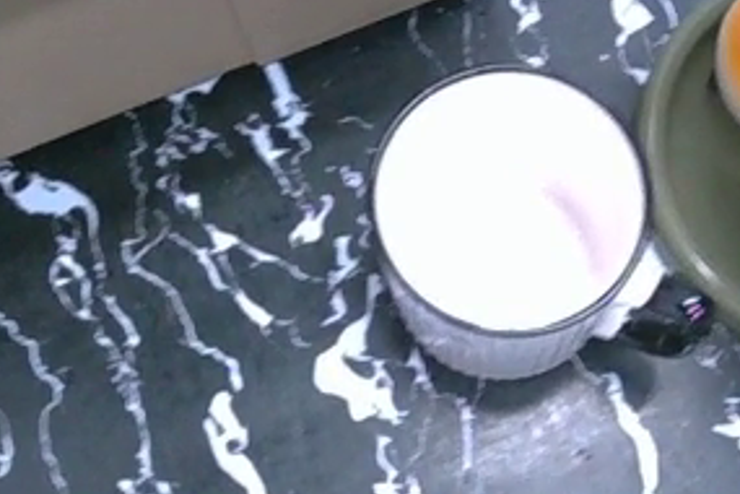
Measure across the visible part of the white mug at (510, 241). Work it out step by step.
Real size ≈ 8.6 cm
Edge pixels: (394, 297), (642, 179)
Apparent size = sqrt((642 - 394)^2 + (297 - 179)^2) = 275 px
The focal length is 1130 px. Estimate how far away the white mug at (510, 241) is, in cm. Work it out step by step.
Distance from the camera = focal length * real size / apparent size = 1130 * 8.6 / 275 = 35.3 cm
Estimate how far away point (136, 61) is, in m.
0.396
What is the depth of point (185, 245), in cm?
43.9
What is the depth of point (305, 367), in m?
0.434
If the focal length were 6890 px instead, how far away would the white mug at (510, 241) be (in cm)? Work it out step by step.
Distance from the camera = focal length * real size / apparent size = 6890 * 8.6 / 275 = 215.5 cm
